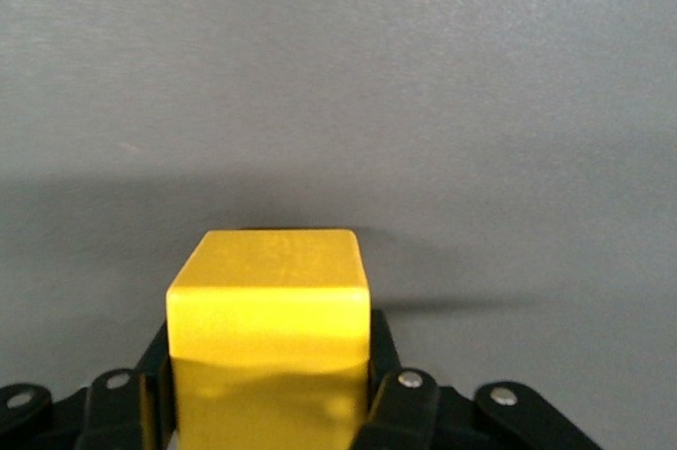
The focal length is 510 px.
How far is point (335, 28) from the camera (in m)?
0.172
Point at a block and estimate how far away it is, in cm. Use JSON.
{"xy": [266, 361], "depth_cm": 11.7}
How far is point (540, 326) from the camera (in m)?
0.187
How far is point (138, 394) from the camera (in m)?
0.114
